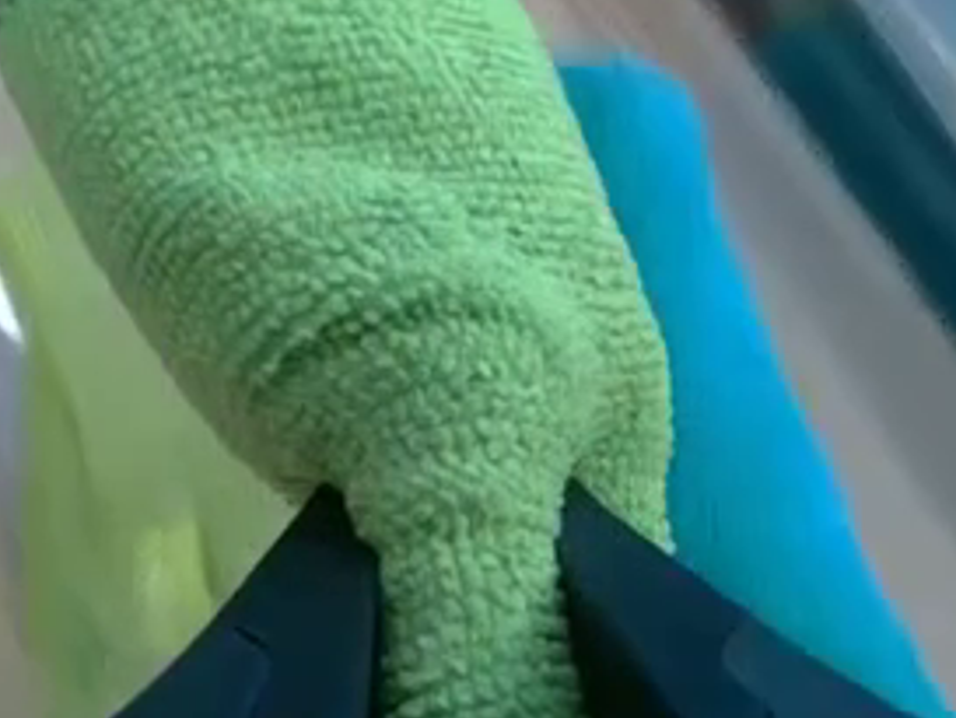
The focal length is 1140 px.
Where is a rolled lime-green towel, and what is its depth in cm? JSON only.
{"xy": [365, 369], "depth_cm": 9.4}
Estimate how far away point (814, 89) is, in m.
0.257
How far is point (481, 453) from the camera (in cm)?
8.9
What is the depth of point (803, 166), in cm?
25.1
